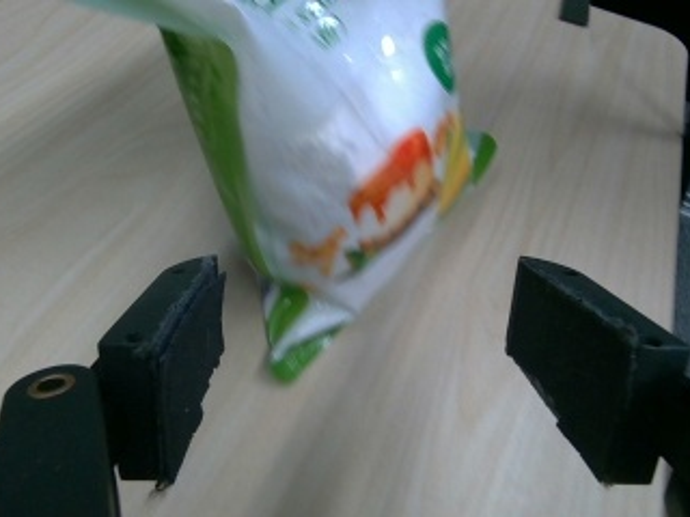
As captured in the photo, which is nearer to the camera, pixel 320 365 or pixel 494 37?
pixel 320 365

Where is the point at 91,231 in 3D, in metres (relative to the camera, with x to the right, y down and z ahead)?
(-0.106, -0.011, 0.191)

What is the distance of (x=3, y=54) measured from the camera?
24.6 cm

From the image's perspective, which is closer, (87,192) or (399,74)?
(399,74)

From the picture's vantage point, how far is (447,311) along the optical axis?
0.193 m

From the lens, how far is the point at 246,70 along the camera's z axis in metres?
0.127

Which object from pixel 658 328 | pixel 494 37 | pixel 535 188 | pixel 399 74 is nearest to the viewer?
pixel 658 328

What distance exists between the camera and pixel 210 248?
0.195m

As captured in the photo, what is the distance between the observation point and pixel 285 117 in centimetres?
13.2

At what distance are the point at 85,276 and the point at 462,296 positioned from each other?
15.3cm

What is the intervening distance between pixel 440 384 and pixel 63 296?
0.147 meters

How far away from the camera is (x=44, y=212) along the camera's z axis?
0.635 ft

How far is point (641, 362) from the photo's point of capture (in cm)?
7.0

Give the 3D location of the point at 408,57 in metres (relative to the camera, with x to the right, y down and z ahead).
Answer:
(0.020, -0.065, 0.151)

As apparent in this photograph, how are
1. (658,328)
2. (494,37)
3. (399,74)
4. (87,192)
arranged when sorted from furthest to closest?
(494,37)
(87,192)
(399,74)
(658,328)

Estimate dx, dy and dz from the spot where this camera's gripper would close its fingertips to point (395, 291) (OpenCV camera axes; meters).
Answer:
(0.016, 0.006, 0.081)

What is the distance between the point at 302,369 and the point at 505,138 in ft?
0.564

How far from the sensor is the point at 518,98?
28.2cm

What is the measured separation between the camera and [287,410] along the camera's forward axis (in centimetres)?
16.2

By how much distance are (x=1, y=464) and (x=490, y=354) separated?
165 mm

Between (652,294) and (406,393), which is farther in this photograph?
(652,294)

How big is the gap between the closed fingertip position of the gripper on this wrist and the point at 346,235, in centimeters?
3.9

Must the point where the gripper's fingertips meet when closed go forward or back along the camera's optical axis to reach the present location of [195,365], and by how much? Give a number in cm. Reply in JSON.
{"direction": "back", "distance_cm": 3.3}

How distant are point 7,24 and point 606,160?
347 millimetres

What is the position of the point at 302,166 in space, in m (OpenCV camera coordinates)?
(-0.012, -0.027, 0.137)

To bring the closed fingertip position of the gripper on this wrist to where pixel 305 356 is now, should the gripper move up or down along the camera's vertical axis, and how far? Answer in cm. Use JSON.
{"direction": "down", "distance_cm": 2.8}

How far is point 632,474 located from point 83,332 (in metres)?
0.169
